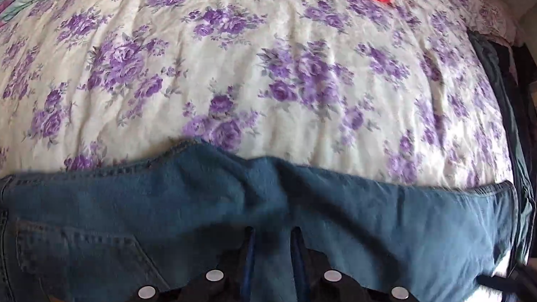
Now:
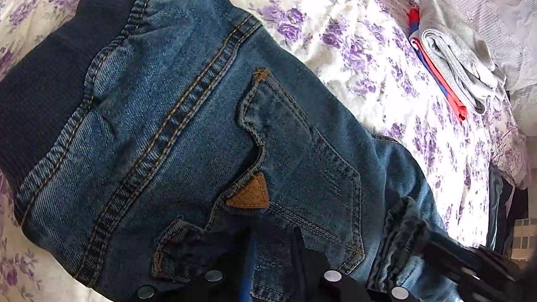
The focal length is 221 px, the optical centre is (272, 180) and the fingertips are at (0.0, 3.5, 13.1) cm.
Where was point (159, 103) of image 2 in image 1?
out of view
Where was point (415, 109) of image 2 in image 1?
[258, 43]
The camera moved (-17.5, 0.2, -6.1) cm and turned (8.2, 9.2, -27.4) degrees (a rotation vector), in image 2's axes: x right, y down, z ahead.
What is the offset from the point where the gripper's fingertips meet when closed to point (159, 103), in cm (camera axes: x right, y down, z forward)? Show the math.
In image 1: out of view, so can't triangulate
Estimated depth ≈ 7.0 cm
Right of the camera ≈ -4.2 cm
Down from the camera ≈ -2.9 cm
From the fingertips = (right, down, depth) − fingertips = (-4.2, -2.9, 7.0) − (0.0, 3.5, 13.1) = (-4.2, -6.4, -6.1) cm
If I closed now, would that point be between the fingertips? no
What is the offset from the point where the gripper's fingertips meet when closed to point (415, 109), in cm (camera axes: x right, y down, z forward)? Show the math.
In image 1: (258, 43)
Lens distortion: too large to triangulate
Estimated depth ≈ 22.7 cm
Right of the camera ≈ 18.2 cm
Down from the camera ≈ -9.0 cm
From the fingertips = (right, down, depth) − fingertips = (18.2, -9.0, 22.7) − (0.0, 3.5, 13.1) = (18.2, -12.5, 9.6) cm
If I closed now, would that point be between the fingertips? no
